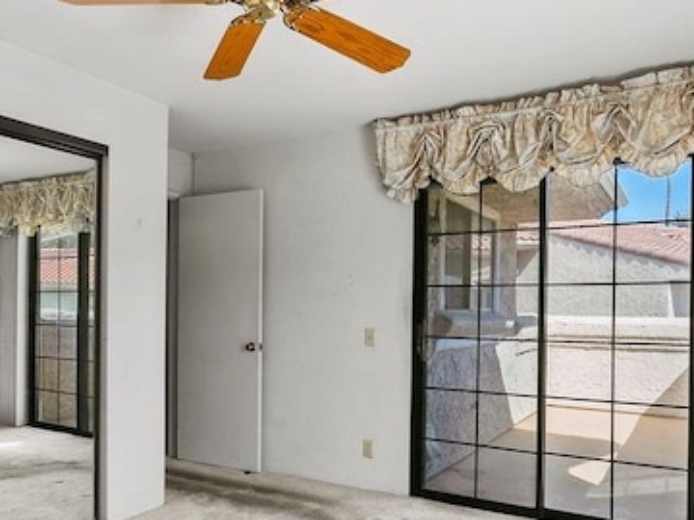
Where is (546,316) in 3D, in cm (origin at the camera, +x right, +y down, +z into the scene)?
(112, 33, 362)

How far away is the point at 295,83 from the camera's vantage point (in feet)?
11.1

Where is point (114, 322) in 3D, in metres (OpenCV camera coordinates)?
(-1.26, 0.34, 3.30)

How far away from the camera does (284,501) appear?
368 cm

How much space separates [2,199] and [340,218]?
2.06 meters

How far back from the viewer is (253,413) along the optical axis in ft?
14.3

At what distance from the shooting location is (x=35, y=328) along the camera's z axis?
301 cm

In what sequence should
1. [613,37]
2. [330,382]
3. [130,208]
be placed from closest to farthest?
[613,37] → [130,208] → [330,382]

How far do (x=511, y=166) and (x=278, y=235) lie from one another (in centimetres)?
168

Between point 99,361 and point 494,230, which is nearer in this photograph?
point 99,361

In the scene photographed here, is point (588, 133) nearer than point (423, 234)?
Yes

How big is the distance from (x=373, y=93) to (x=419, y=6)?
0.99m

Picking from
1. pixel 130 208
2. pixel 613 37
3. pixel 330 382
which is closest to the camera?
pixel 613 37

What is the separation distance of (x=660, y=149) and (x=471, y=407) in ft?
5.70

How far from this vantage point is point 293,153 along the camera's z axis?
4.41 metres

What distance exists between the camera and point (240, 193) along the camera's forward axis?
4.48 metres

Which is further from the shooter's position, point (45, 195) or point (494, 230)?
point (494, 230)

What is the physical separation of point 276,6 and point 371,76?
4.50 feet

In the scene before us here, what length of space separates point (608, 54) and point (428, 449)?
7.92 ft

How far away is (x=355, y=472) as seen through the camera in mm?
4034

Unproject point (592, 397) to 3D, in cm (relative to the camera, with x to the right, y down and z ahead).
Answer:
(134, 76, 351)

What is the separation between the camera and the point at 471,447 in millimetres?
3818

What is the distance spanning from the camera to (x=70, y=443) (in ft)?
10.3
